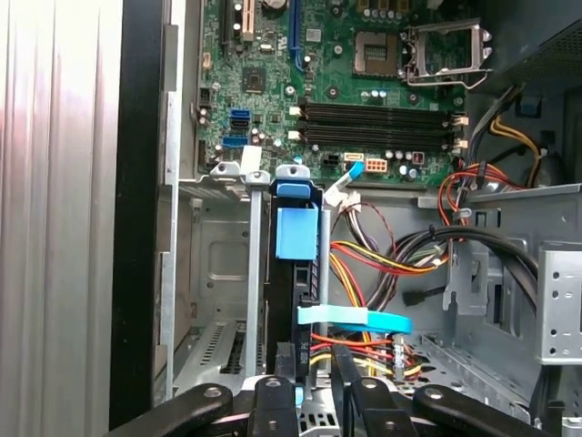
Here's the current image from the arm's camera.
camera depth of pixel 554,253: 18.9 centimeters
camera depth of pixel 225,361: 23.3 centimeters
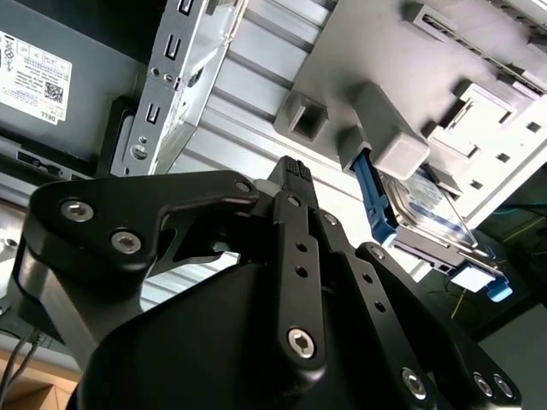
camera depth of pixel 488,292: 26.4 centimeters
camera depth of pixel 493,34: 30.1 centimeters
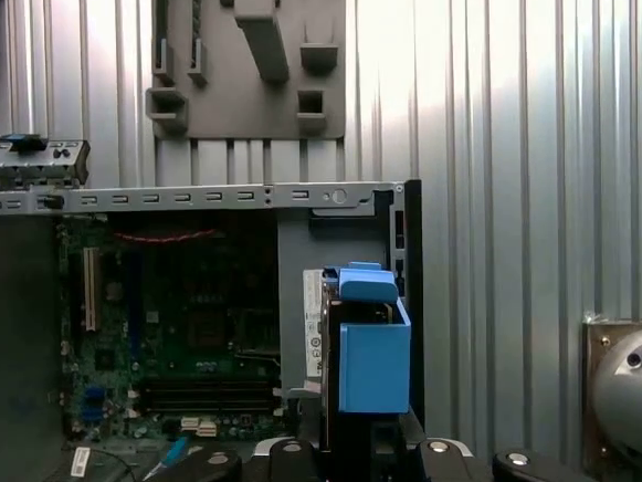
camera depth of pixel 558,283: 46.7 centimeters
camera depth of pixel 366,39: 47.7 centimeters
